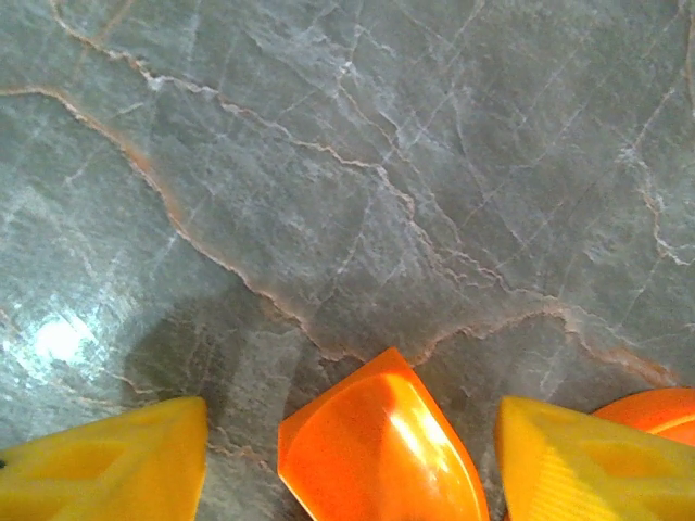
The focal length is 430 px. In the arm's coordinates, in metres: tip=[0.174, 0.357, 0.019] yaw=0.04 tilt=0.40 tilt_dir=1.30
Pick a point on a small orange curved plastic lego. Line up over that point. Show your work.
Small orange curved plastic lego: pixel (379, 450)
Going straight down, the gripper lands at: (353, 416)
Error right in the picture ≈ 0.004 m
Error up in the picture ≈ -0.005 m
Picture right, in the arm's axes = (cos(yaw), sin(yaw)) = (cos(0.04), sin(0.04)) = (0.999, 0.040)
Picture up, in the arm's axes = (-sin(yaw), cos(yaw)) = (-0.040, 0.999)
Move = error right × picture right + error up × picture up = 0.004 × (0.999, 0.040) + (-0.005) × (-0.040, 0.999) = (0.004, -0.005) m
New position = tip + move = (0.174, 0.357) + (0.004, -0.005) = (0.178, 0.352) m
Length of the move = √(0.004² + (-0.005)²) = 0.006 m
Lined up before moving (within 0.02 m)? 0.006 < 0.02, so yes
